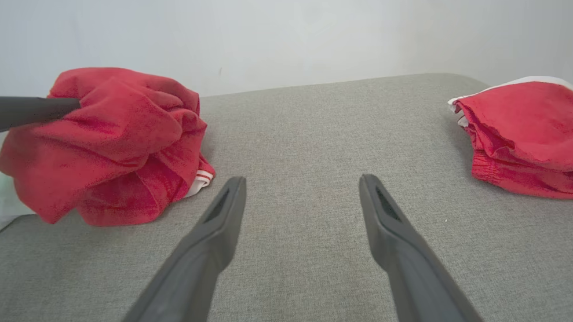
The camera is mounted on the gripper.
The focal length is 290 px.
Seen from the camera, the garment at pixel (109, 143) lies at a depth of 0.20 metres.
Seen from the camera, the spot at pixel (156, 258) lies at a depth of 0.22 metres.
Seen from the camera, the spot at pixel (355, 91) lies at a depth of 0.44 metres.
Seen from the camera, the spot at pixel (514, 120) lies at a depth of 0.24 metres.
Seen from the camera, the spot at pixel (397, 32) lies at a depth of 0.60 metres.
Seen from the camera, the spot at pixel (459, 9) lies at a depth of 0.57 metres.
